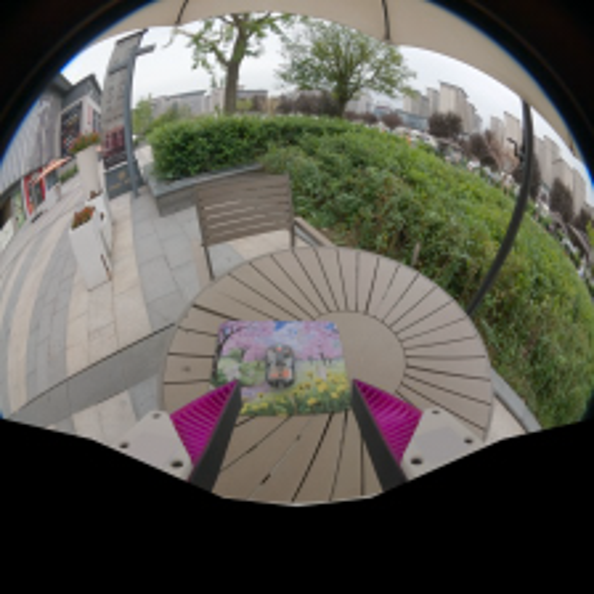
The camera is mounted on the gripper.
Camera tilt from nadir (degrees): 45
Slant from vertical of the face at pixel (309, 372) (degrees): 89
